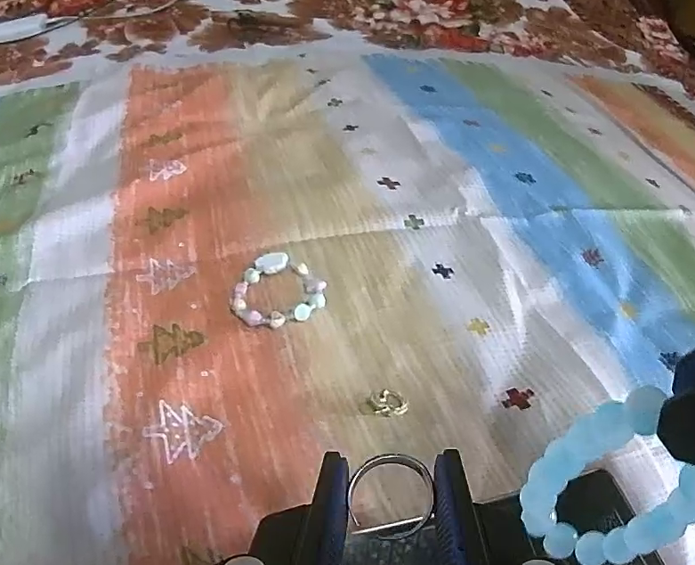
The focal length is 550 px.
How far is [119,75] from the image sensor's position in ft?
2.020

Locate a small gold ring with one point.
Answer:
(388, 404)

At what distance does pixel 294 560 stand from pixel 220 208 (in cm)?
37.2

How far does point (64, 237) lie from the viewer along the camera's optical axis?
0.384 m

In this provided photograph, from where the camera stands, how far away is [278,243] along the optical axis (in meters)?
0.399

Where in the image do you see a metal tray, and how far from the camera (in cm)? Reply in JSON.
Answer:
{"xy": [380, 546], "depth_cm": 18.2}

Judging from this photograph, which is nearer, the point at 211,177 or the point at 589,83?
the point at 211,177

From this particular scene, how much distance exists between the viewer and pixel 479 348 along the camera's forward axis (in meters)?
0.336

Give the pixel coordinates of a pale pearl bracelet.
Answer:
[281, 300]

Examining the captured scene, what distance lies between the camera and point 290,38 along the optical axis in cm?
75.7

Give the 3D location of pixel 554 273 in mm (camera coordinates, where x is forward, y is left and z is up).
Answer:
(400, -159, 9)

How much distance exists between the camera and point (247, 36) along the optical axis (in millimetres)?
749

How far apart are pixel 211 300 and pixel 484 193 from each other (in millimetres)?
256

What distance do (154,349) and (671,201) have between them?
1.762 ft

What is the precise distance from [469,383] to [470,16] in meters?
0.826

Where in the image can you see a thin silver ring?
(391, 481)

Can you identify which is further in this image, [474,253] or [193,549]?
[474,253]

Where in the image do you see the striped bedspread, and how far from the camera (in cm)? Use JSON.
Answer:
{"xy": [24, 319], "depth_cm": 31.8}

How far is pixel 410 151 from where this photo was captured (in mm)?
517

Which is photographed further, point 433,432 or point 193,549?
point 433,432

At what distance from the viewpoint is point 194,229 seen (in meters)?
0.406

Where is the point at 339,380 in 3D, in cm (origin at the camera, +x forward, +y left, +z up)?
(31.0, 0.5, -5.6)
